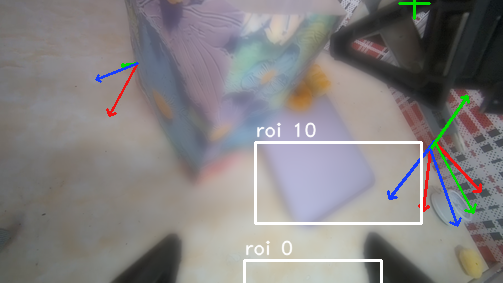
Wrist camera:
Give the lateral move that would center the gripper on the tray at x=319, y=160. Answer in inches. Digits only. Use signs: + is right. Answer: 4.4
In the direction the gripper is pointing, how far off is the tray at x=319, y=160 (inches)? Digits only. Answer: 11.8
